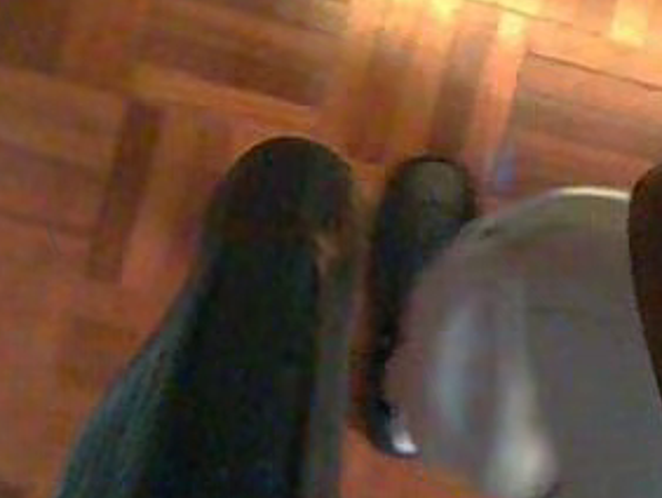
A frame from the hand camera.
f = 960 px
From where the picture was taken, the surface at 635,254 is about 108 millimeters away.
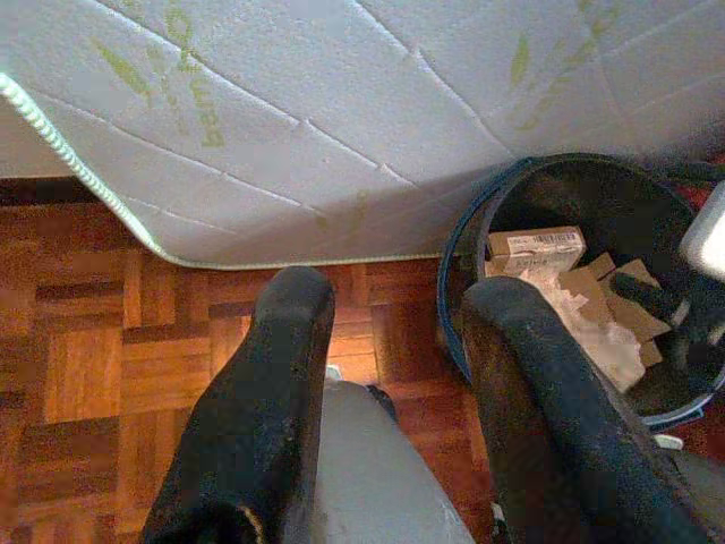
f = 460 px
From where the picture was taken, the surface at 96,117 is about 352 millimeters away.
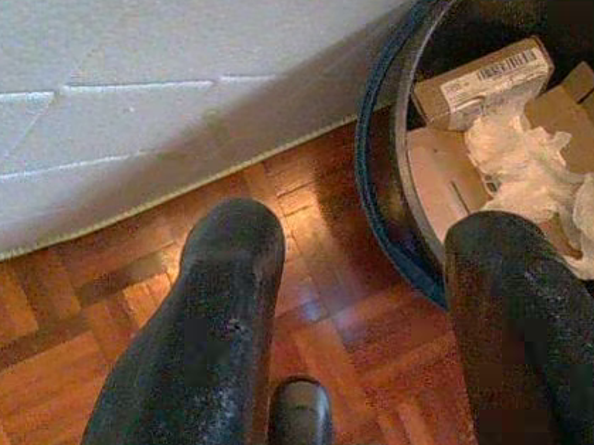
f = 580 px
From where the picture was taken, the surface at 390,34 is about 422 millimeters away.
